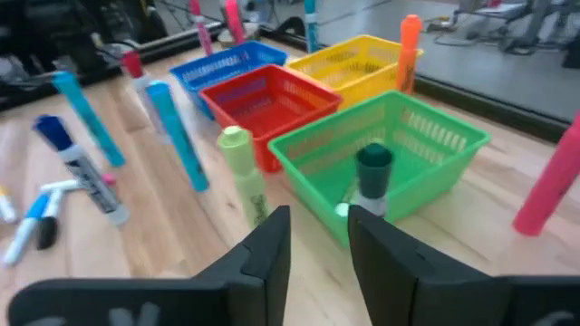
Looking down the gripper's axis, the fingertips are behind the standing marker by 4 centimetres.
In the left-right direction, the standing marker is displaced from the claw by 3 centimetres to the right.
